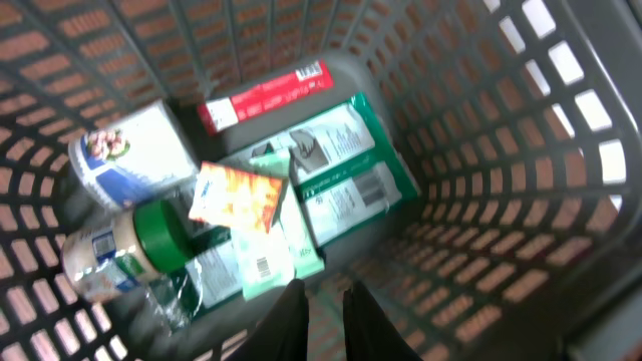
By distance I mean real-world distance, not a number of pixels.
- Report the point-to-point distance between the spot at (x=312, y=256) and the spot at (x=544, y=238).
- 8.0 inches
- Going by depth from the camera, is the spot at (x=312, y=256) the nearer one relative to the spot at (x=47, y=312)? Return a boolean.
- false
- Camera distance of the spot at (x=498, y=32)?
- 9.3 inches
